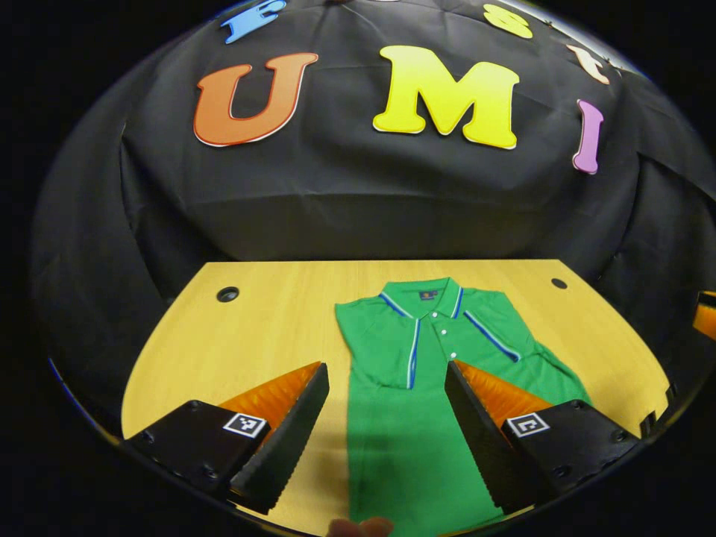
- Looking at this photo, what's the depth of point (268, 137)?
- about 41.2 cm
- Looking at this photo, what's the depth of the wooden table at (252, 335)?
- about 36.1 cm
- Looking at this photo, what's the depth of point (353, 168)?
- about 45.8 cm
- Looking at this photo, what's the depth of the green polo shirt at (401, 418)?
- about 23.0 cm
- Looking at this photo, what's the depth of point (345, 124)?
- about 40.7 cm
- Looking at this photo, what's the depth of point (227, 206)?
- about 48.5 cm
